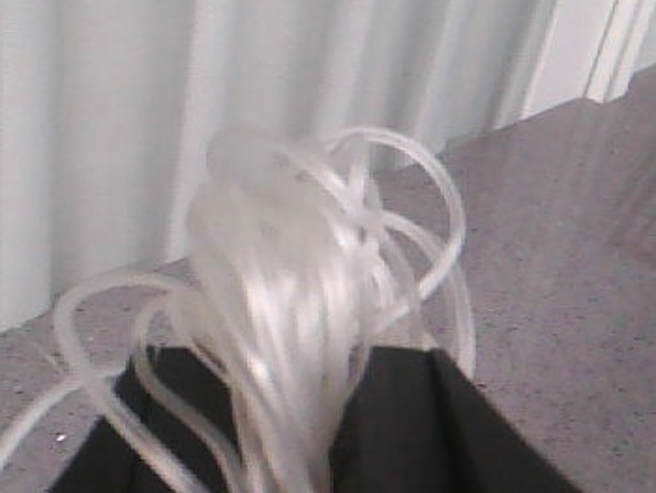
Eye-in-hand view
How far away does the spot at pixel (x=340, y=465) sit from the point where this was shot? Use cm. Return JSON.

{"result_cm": 10.0}

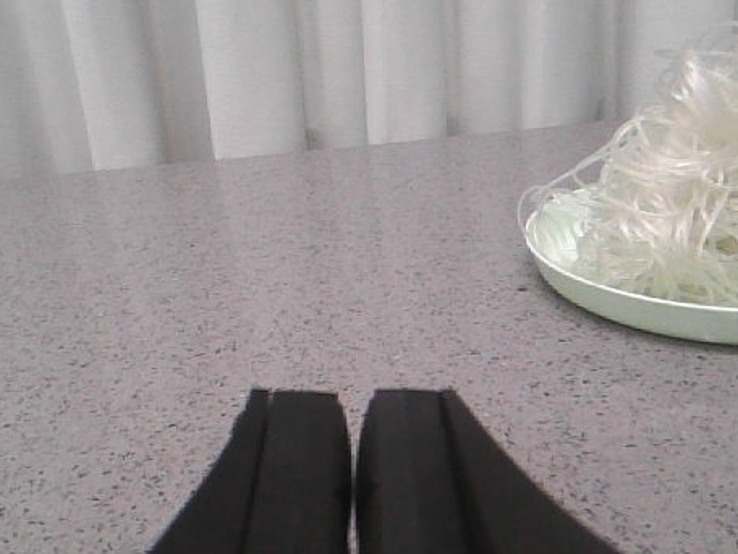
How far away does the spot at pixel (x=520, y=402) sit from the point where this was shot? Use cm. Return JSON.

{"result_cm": 29.4}

